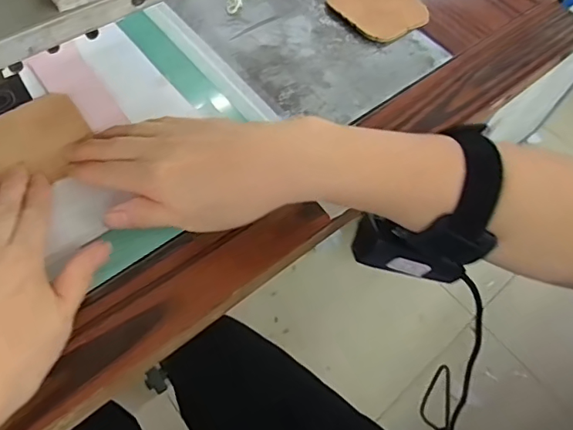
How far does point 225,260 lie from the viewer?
33.6cm

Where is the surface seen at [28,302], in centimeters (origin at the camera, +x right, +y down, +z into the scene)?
(-13.6, 4.4, 26.2)

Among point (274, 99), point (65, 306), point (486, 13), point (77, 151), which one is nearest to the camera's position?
point (65, 306)

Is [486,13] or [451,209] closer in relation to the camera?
[451,209]

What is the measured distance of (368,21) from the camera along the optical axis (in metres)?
0.450

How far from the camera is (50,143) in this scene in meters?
0.357

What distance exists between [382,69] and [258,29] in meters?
0.117

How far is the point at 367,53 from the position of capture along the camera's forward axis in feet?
1.431

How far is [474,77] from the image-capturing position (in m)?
0.447

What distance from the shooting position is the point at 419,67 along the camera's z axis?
1.439ft

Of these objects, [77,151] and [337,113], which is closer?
[77,151]

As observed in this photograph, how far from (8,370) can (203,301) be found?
0.123 m

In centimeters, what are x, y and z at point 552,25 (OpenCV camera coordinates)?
(25.4, -18.5, 48.4)

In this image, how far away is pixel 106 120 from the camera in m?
0.373

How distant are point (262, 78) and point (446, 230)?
0.201 meters

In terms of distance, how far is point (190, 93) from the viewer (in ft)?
1.312

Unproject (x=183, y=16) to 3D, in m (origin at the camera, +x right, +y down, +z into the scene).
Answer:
(-0.096, -0.186, 0.437)

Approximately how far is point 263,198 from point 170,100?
0.154 metres

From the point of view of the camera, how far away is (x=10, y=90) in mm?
377

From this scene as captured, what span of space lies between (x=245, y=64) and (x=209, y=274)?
0.189 metres

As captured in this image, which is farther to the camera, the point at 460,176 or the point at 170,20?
the point at 170,20

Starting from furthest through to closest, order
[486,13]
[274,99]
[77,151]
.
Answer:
[486,13]
[274,99]
[77,151]

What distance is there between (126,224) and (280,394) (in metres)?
0.377
